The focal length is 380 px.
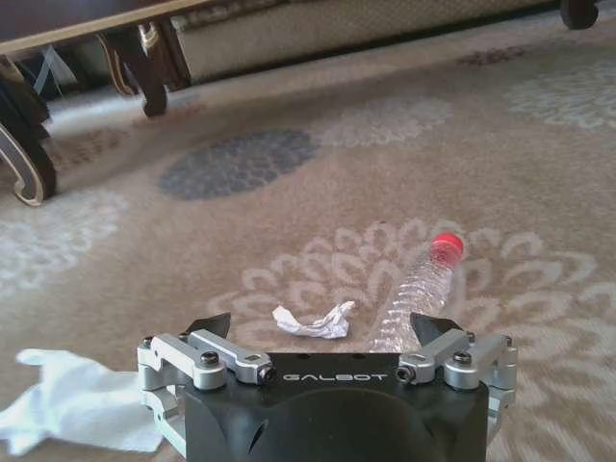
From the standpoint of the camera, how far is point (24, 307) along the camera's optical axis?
1.752 feet

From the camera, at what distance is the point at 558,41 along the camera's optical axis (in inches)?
43.44

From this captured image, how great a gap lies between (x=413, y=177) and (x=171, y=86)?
1601mm

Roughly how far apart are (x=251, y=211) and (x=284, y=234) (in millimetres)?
110

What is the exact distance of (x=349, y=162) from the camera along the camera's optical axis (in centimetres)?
70.6

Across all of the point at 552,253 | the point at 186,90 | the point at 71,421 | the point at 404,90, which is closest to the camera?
the point at 71,421

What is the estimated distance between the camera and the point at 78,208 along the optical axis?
0.821 metres

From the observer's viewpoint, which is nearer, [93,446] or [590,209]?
[93,446]

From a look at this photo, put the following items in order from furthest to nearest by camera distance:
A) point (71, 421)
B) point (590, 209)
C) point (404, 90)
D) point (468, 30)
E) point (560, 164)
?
point (468, 30)
point (404, 90)
point (560, 164)
point (590, 209)
point (71, 421)

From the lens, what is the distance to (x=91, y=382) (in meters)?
0.343

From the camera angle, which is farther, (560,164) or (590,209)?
(560,164)

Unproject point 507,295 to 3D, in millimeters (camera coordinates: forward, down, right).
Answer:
(366, 60, 200)

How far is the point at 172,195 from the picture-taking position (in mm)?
763

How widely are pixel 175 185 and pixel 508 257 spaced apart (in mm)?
649

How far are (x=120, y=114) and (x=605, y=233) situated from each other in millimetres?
1788

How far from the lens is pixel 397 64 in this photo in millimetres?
1329

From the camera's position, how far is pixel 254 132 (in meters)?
1.001

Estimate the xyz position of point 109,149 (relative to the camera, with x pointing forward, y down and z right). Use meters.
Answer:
(1.186, -0.268, -0.613)

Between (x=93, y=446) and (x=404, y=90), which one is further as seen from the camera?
(x=404, y=90)

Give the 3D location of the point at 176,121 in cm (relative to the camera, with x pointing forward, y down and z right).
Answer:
(131.5, -39.4, -44.2)

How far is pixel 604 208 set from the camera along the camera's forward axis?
44.3 centimetres

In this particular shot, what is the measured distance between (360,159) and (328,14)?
1.284 meters

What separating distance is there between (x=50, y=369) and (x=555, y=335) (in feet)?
1.465
